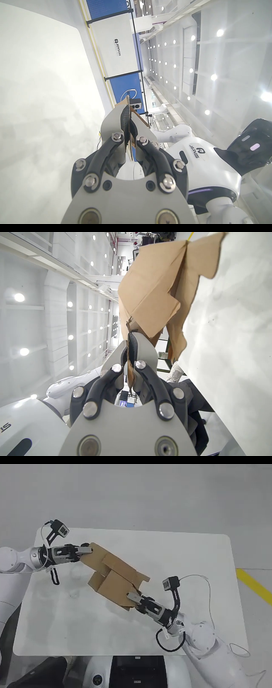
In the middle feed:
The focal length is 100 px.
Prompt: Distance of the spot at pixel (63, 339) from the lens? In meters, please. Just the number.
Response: 3.999

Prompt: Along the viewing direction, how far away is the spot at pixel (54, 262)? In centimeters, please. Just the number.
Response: 305.8

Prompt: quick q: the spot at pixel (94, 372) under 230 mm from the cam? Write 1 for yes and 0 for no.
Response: 0

